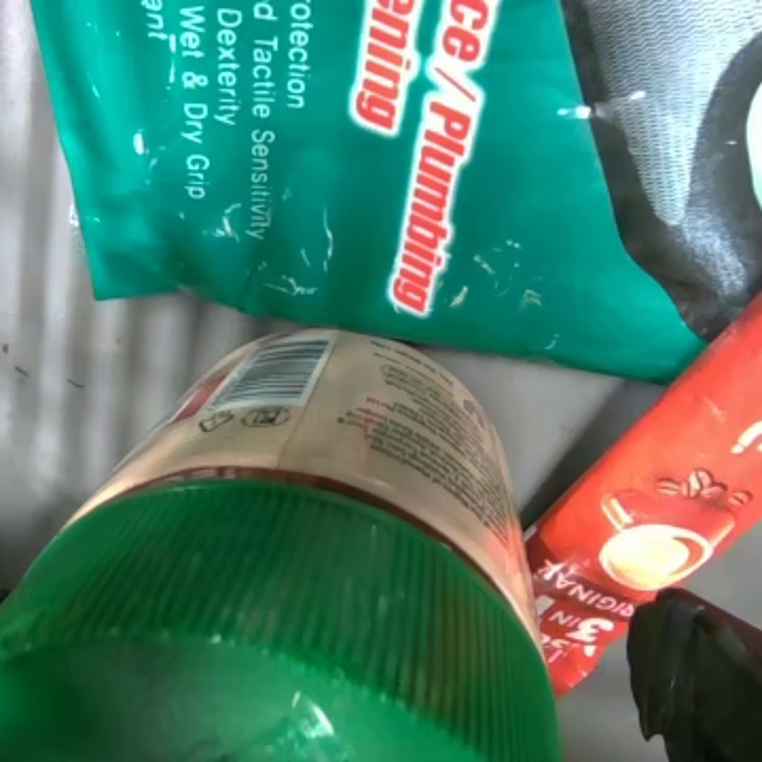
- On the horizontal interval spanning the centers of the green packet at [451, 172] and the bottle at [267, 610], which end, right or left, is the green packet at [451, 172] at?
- Right
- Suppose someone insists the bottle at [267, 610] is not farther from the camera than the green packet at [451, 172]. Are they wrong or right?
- Right
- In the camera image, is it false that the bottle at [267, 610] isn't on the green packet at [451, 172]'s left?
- Yes
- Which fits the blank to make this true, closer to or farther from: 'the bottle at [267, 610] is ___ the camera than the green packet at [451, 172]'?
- Closer to
